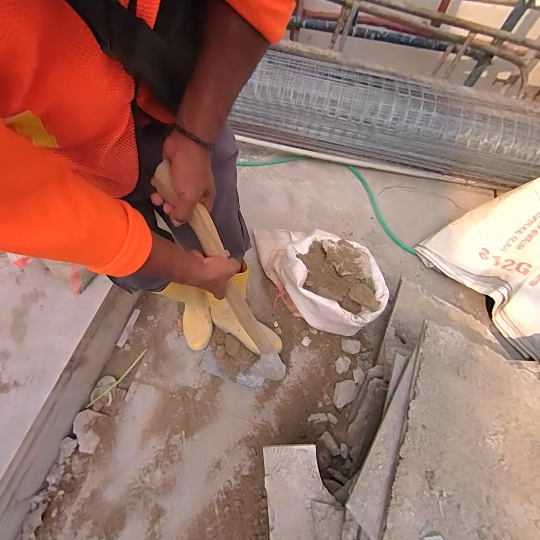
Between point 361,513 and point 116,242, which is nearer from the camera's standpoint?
point 116,242

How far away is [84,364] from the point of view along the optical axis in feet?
2.77

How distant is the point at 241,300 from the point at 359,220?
0.83 metres

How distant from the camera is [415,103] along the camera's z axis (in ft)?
3.56

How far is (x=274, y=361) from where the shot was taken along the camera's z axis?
867 mm

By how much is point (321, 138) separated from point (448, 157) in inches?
20.15

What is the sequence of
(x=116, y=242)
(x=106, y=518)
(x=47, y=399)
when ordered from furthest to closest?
1. (x=106, y=518)
2. (x=47, y=399)
3. (x=116, y=242)

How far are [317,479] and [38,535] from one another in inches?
32.13

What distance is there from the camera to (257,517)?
2.667 ft

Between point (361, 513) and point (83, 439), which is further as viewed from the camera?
point (83, 439)

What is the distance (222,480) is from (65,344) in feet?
2.00

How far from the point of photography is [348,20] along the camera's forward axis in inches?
43.35

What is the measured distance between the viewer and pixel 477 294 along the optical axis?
44.70 inches

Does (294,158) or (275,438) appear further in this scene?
(294,158)

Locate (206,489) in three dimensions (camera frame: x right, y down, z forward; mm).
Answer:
(-192, 657, 858)

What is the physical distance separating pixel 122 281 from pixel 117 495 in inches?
27.25

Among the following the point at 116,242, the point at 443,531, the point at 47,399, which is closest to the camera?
the point at 116,242

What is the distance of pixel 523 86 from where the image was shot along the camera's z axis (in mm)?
1293

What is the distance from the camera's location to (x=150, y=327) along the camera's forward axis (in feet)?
3.38

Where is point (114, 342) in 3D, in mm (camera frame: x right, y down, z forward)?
(-544, 252, 981)

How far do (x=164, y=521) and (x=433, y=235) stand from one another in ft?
4.35

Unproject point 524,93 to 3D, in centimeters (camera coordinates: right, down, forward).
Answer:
(110.6, -77.0, 129.0)

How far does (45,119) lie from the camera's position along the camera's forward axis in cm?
27.7
